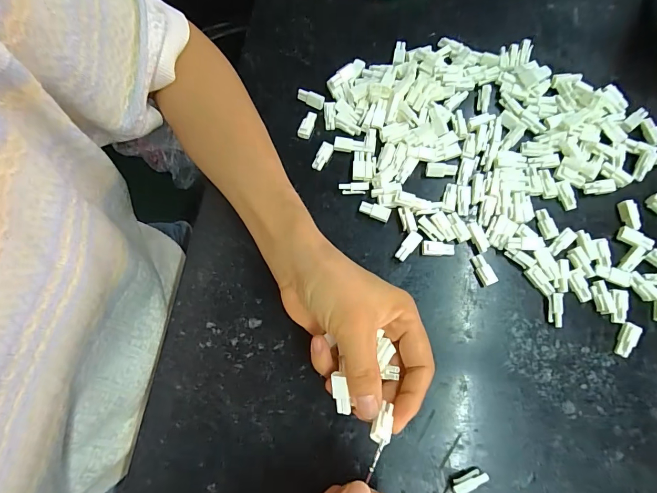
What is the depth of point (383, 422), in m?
0.215
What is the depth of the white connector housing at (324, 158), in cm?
32.9
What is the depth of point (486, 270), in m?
0.296
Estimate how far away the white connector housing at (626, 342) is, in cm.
28.3
